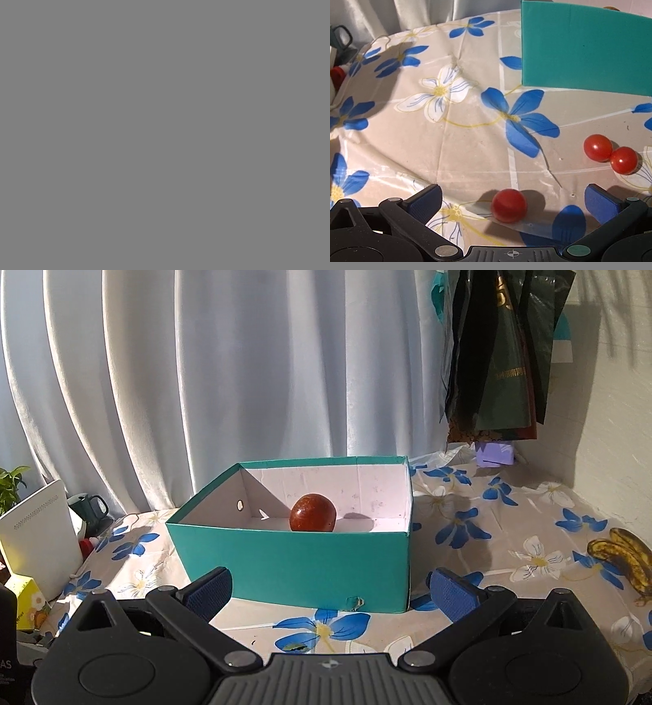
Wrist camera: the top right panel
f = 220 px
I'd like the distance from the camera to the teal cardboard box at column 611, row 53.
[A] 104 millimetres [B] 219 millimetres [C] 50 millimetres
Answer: [B]
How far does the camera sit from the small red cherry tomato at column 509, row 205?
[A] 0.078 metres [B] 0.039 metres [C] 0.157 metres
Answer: [C]
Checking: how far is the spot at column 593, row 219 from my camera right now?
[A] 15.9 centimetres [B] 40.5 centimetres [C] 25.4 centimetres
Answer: [A]
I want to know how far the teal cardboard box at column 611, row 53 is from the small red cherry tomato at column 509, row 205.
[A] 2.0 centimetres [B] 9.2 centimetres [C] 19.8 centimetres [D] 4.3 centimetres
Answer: [C]
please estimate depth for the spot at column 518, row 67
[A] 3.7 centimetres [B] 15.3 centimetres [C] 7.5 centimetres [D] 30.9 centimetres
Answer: [D]
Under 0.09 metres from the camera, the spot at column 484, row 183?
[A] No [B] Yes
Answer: [A]
